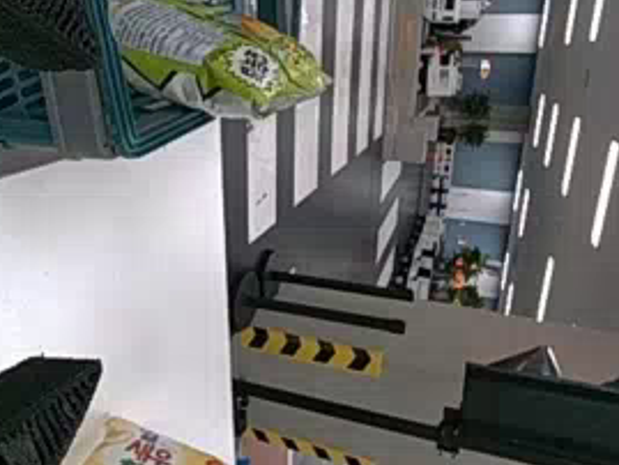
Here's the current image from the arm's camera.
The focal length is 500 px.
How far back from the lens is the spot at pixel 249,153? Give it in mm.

Somewhere near 2639 millimetres.

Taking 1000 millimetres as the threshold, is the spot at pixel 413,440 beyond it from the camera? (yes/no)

Yes.

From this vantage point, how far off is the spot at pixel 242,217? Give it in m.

Approximately 2.67 metres.

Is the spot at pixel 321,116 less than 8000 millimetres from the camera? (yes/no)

Yes.

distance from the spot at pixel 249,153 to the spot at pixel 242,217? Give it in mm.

It's about 346 millimetres.

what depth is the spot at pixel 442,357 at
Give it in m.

2.69 metres.

